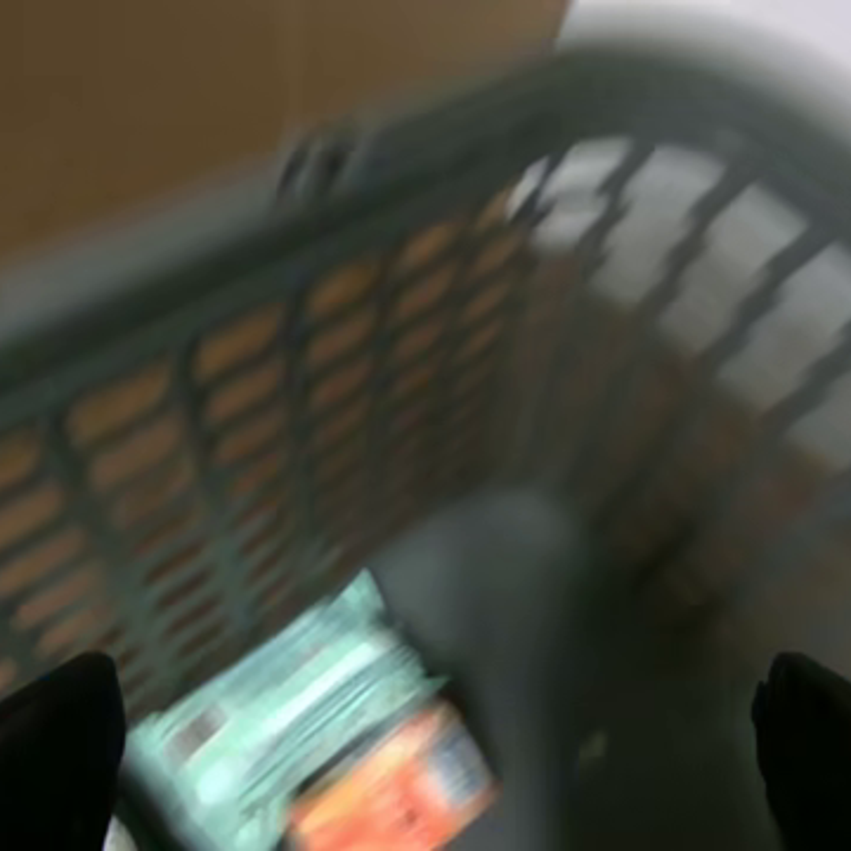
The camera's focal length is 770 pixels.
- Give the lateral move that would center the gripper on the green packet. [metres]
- left: 0.085 metres
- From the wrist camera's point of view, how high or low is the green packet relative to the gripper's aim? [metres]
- down: 0.186 metres
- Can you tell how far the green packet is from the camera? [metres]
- 0.314 metres
